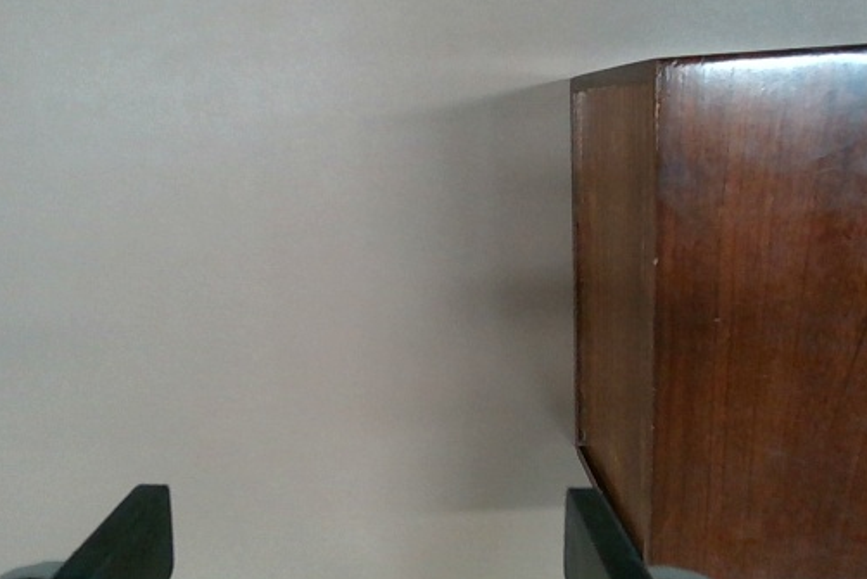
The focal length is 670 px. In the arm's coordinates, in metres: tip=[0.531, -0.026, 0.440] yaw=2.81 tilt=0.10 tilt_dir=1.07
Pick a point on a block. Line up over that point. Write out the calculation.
Block: pixel (767, 194)
Spot straight below the gripper: (406, 246)
Gap right in the picture ≈ 0.211 m
Gap up in the picture ≈ 0.060 m
Picture right, in the arm's axes = (cos(yaw), sin(yaw)) = (cos(2.81), sin(2.81)) = (-0.946, 0.326)
Picture up, in the arm's axes = (-sin(yaw), cos(yaw)) = (-0.326, -0.946)
Move = gap right × picture right + gap up × picture up = 0.211 × (-0.946, 0.326) + 0.060 × (-0.326, -0.946) = (-0.219, 0.012) m
Goal = tip + move = (0.531, -0.026) + (-0.219, 0.012) = (0.312, -0.014) m
Length of the move = √((-0.219)² + 0.012²) = 0.219 m
Lined up already (within 0.02 m)? 0.219 ≥ 0.02, so no
